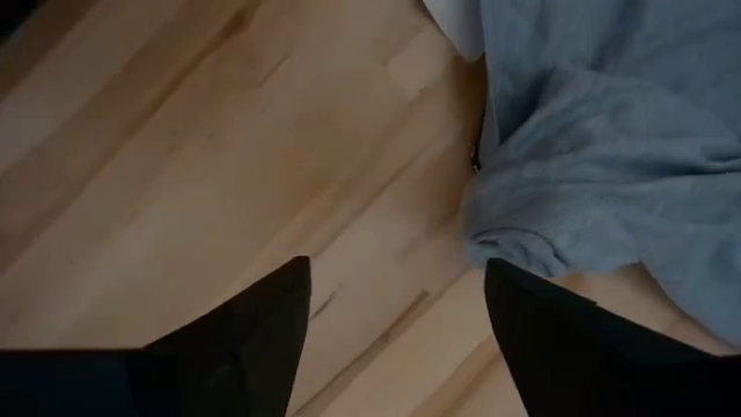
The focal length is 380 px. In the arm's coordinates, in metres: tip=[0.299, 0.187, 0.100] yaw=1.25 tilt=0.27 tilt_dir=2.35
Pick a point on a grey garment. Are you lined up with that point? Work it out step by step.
Grey garment: at (606, 189)
Where the gripper would land: (368, 225)
Error right in the picture ≈ 0.135 m
Error up in the picture ≈ 0.021 m
Picture right, in the arm's axes = (cos(yaw), sin(yaw)) = (cos(1.25), sin(1.25)) = (0.315, 0.949)
Picture up, in the arm's axes = (-sin(yaw), cos(yaw)) = (-0.949, 0.315)
Move = error right * picture right + error up * picture up = 0.135 * (0.315, 0.949) + 0.021 * (-0.949, 0.315) = (0.023, 0.135) m
Goal = tip + move = (0.299, 0.187) + (0.023, 0.135) = (0.322, 0.322) m
Length of the move = sqrt(0.023^2 + 0.135^2) = 0.137 m
Lined up (within 0.02 m)? 0.137 >= 0.02, so no
